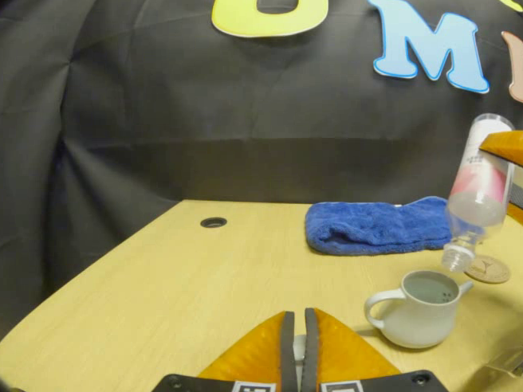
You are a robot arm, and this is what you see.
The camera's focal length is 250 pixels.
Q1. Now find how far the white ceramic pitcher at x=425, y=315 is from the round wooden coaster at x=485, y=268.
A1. 0.236 m.

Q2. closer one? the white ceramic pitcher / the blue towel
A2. The white ceramic pitcher.

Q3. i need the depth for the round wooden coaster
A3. 0.321 m.

